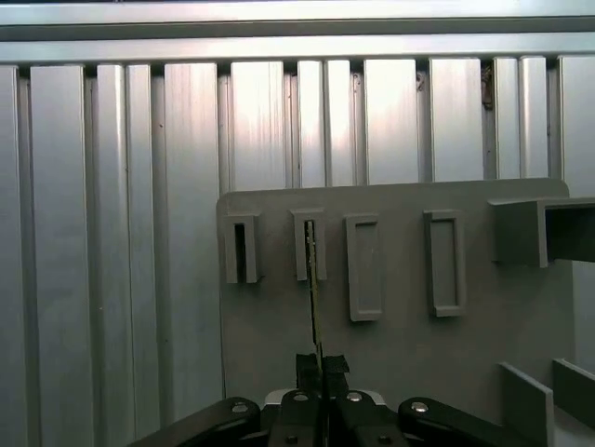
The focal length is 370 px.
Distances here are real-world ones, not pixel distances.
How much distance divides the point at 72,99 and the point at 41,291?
0.116 m

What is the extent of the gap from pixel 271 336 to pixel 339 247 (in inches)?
2.55

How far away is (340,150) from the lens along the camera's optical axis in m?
0.219

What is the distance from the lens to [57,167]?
0.217 meters

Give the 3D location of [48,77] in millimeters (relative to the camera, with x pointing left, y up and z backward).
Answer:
(147, 90, -217)

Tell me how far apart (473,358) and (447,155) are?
0.395ft

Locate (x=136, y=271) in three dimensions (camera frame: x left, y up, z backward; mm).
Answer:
(95, -25, -218)

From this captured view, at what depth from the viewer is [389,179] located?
8.59 inches

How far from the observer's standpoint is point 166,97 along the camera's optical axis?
0.218 metres

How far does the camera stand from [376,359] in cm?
21.3

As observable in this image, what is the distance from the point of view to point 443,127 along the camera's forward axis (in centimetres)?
22.0

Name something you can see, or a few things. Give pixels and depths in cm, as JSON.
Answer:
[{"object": "table", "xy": [112, 234], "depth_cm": 21.8}]

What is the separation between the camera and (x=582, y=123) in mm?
222

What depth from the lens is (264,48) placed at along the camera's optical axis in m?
0.218

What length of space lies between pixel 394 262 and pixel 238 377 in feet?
0.369
